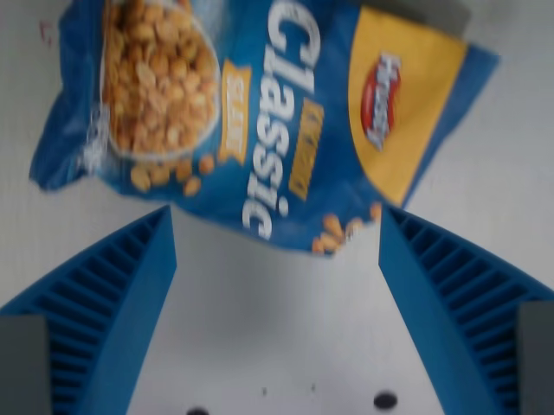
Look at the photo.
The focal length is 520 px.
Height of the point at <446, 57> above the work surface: 35 mm
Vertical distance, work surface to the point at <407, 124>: 34 mm
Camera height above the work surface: 303 mm
